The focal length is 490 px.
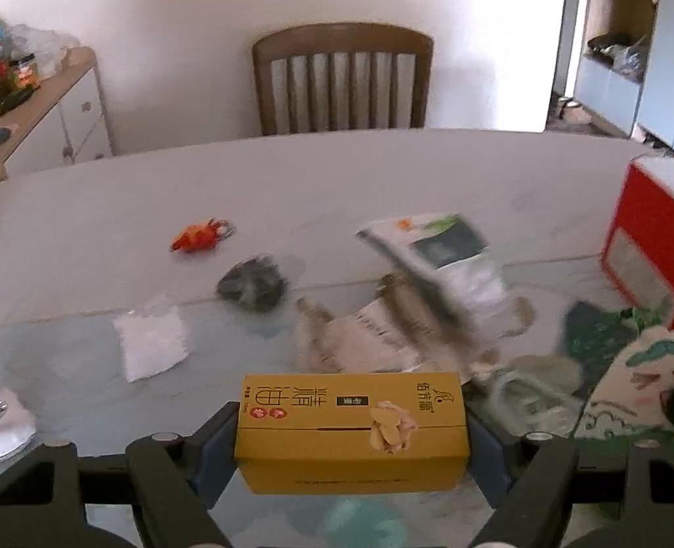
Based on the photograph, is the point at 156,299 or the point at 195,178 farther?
the point at 195,178

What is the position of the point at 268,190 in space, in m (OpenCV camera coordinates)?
(-0.072, -0.087, 0.510)

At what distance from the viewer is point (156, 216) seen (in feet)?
1.568

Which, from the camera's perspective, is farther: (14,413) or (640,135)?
(640,135)

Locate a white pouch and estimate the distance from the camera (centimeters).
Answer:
(152, 338), 32.1 centimeters

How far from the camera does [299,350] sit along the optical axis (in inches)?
13.25

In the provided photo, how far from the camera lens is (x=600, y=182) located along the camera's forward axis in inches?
21.10

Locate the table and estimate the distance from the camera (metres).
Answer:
(96,231), 0.463 metres

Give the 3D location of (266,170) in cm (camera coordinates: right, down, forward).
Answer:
(-7.9, -11.6, 54.4)

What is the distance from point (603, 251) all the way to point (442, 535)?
300 millimetres

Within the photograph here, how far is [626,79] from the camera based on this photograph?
7.524ft

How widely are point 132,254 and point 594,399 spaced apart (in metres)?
0.395

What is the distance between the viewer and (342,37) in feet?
3.653

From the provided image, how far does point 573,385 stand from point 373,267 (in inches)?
7.38

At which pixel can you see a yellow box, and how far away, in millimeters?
(352, 434), 134 millimeters

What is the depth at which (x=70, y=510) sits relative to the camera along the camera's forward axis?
0.211ft

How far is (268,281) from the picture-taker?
1.182 ft

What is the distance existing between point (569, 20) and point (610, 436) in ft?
10.566

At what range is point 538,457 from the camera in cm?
8.7

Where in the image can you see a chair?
(344, 78)

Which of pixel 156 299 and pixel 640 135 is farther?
pixel 640 135
